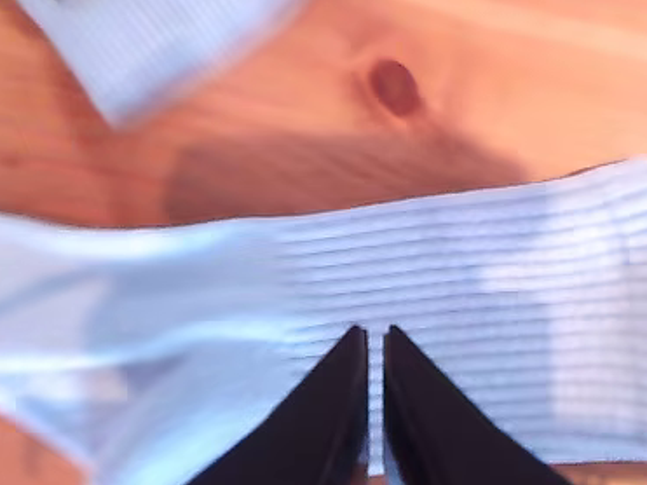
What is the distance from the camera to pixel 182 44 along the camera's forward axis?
189 millimetres

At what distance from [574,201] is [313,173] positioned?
0.216 feet

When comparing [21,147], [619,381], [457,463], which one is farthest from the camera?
[21,147]

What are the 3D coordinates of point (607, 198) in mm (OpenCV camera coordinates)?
(67, -10, 184)

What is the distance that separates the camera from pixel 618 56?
0.614 ft

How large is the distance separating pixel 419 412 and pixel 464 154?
0.107 metres

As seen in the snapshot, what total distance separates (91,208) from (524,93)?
11.9 centimetres

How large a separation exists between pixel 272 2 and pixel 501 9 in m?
0.057

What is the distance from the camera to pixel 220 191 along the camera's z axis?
0.689 feet

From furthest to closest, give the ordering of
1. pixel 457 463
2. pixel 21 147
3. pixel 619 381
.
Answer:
pixel 21 147, pixel 619 381, pixel 457 463

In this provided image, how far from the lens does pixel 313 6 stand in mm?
205

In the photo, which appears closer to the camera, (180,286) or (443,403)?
(443,403)

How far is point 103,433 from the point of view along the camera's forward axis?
20.9 centimetres

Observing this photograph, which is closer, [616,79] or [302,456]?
[302,456]

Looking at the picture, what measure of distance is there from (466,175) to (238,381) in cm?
7.6

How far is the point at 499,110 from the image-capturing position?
19.3cm

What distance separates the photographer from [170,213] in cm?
21.3

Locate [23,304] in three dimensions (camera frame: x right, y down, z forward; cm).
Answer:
(-7.3, 1.5, 19.8)

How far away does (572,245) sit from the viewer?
0.611 feet

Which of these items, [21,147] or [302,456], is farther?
[21,147]

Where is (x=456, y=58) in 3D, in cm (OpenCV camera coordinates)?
(3.4, -4.7, 19.6)

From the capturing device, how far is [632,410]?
0.182 m

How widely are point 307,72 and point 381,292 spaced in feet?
0.199
